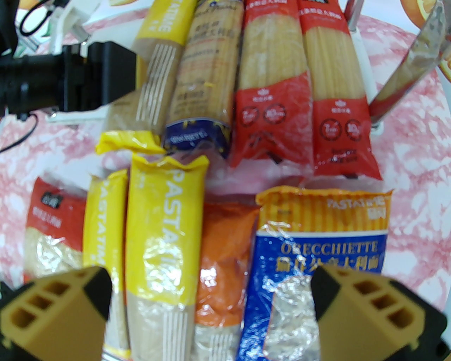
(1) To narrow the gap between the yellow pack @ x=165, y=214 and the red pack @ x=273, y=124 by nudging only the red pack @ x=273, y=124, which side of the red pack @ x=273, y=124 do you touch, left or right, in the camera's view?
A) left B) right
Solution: B
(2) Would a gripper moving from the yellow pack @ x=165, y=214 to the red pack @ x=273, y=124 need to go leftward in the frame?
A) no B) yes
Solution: A
